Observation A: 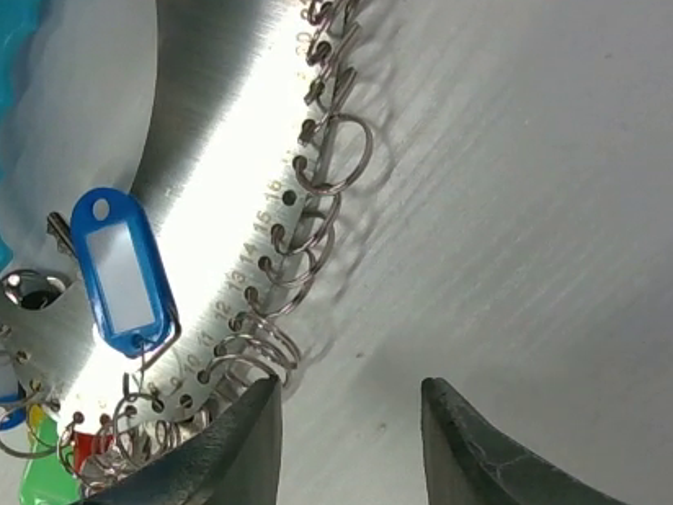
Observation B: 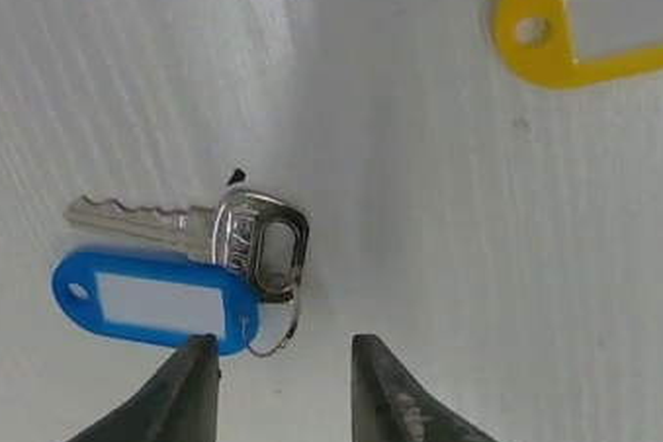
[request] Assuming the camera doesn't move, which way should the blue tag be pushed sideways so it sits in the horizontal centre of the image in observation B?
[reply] right
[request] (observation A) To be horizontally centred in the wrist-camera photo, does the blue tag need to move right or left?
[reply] right
